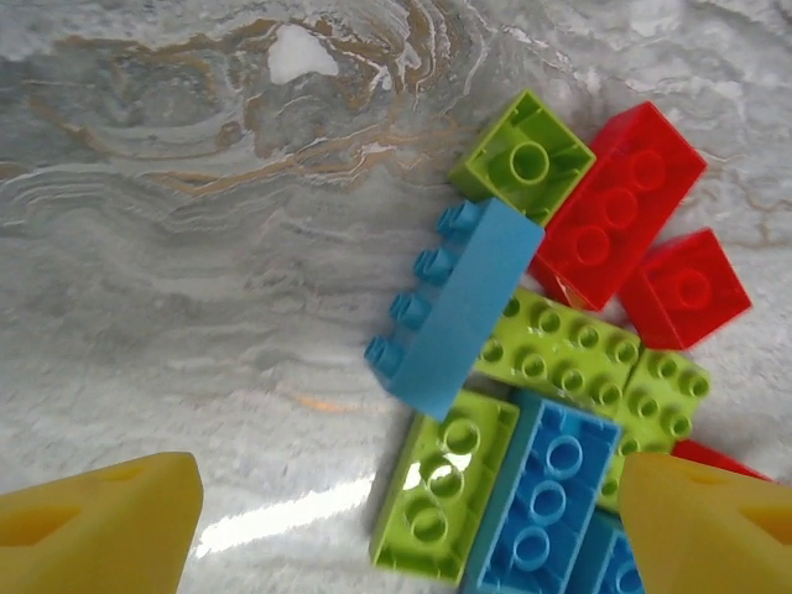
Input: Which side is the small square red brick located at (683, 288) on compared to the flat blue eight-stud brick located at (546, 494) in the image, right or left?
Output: right
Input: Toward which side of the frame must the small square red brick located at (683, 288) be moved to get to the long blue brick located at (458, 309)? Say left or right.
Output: left
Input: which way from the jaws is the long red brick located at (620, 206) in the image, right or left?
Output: right
